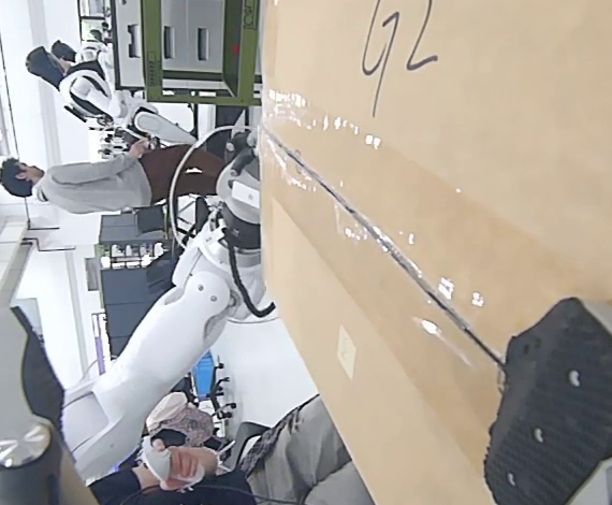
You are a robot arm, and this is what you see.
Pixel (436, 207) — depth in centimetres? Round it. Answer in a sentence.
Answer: It's roughly 15 cm from the lens.
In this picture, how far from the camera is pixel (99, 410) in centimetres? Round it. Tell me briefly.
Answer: Somewhere near 59 cm.
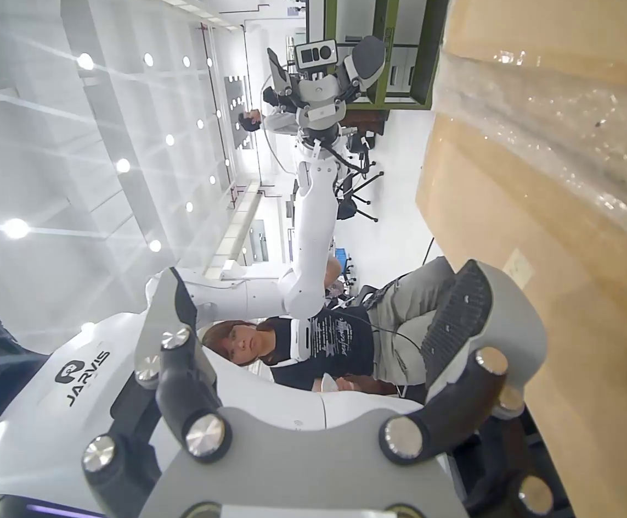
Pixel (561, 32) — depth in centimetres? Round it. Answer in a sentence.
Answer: It's roughly 9 cm from the lens.
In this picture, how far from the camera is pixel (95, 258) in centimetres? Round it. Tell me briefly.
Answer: Somewhere near 405 cm.
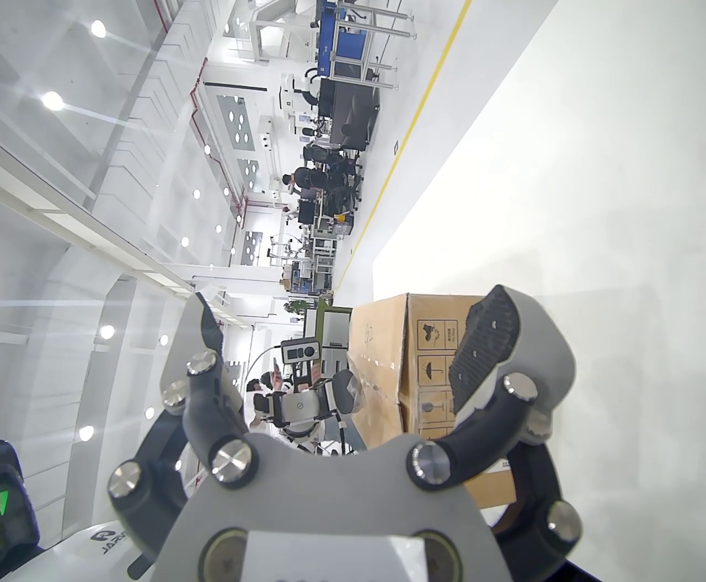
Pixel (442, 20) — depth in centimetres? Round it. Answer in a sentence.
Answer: It's roughly 203 cm from the lens.
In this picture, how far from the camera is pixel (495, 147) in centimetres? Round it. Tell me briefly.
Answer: Somewhere near 38 cm.
